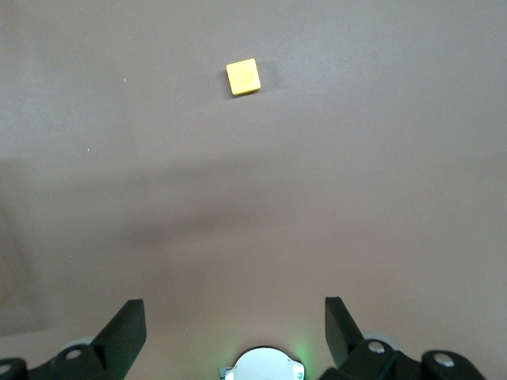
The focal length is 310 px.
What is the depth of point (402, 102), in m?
0.570
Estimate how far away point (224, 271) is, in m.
0.658
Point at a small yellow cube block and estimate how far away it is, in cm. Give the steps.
Position in the image: (243, 74)
Opposite edges: (240, 62), (247, 92)
Span in pixels = sqrt((247 - 240)**2 + (92 - 62)**2) = 31 px
Real span ~ 5.2 cm
Distance = focal length * real span / span in pixels = 310 * 5.2 / 31 = 52.0 cm
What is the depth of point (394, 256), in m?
0.650
